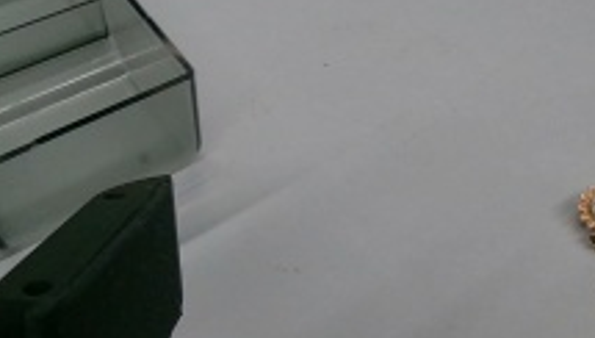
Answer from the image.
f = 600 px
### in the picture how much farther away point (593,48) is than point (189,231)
0.055 m

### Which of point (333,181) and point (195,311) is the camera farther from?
point (333,181)

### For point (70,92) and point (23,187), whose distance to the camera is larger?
point (70,92)

